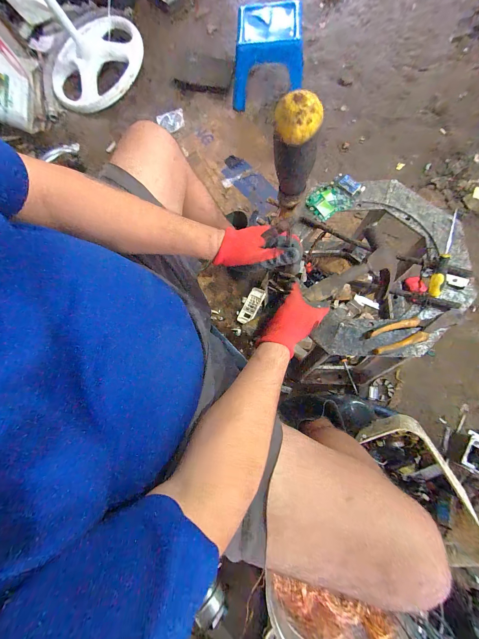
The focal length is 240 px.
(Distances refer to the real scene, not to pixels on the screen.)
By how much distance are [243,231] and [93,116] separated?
129.1 centimetres

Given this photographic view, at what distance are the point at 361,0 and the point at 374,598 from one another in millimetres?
2033

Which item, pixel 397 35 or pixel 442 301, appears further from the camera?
pixel 397 35

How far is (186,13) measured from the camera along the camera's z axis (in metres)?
1.145

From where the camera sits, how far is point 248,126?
3.250 feet

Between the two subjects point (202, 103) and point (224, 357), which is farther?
point (202, 103)

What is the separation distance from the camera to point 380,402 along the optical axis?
2.439 ft

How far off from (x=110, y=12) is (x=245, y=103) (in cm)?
78.3

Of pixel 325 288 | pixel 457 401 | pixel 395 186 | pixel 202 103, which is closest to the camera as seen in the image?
pixel 325 288

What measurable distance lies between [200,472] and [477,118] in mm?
1796

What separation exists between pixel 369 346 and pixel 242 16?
1246 mm

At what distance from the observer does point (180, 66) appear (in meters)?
1.091

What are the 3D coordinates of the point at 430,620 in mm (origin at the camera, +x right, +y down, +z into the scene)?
(340, 537, 426)

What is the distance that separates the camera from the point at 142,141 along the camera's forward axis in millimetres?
447

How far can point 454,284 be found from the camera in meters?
0.459

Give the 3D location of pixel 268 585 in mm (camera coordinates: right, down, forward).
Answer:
(56, 520, 466)

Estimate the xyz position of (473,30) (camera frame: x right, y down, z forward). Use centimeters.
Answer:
(104.8, -129.5, 107.0)

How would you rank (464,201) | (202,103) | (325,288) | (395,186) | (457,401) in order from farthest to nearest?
1. (202,103)
2. (464,201)
3. (457,401)
4. (395,186)
5. (325,288)

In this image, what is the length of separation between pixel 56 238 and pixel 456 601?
1.091 metres

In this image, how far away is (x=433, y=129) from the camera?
1.012 metres

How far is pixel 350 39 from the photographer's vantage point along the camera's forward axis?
107.4 cm

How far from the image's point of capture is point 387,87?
108.4 cm

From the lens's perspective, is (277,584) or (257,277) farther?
(257,277)
